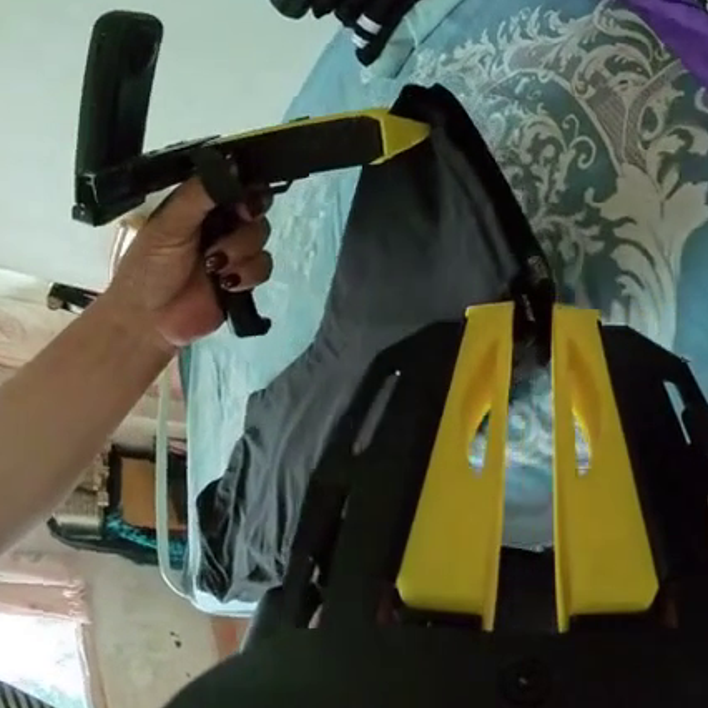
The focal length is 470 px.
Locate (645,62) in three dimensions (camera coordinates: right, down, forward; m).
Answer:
(0.211, -0.234, 0.271)

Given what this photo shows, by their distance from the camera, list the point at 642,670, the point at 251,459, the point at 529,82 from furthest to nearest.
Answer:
the point at 251,459
the point at 529,82
the point at 642,670

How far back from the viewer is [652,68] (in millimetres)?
265

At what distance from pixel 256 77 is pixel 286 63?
0.096 meters

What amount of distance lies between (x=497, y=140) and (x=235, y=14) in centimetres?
101.1

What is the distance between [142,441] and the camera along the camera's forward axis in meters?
3.398

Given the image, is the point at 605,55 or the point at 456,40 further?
the point at 456,40

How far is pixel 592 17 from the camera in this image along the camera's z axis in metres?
0.328

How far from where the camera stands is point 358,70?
874mm

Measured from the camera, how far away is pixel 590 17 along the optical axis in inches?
13.00

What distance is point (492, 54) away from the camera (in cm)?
46.6

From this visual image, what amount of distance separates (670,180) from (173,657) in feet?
14.792

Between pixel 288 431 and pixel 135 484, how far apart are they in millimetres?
2967

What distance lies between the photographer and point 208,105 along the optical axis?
128.2 centimetres

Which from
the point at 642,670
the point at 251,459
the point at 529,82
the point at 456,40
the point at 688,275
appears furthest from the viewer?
the point at 251,459

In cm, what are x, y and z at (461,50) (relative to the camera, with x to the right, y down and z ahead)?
(11.4, -39.9, 53.2)

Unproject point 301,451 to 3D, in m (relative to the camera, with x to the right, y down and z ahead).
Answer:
(-0.081, 0.141, 0.703)

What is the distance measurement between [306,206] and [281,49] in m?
0.553

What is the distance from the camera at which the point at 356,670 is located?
52 millimetres

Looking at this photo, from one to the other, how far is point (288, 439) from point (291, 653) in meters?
0.726

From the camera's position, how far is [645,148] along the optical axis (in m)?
0.262

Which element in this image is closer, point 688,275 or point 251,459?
point 688,275

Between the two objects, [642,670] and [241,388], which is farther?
[241,388]
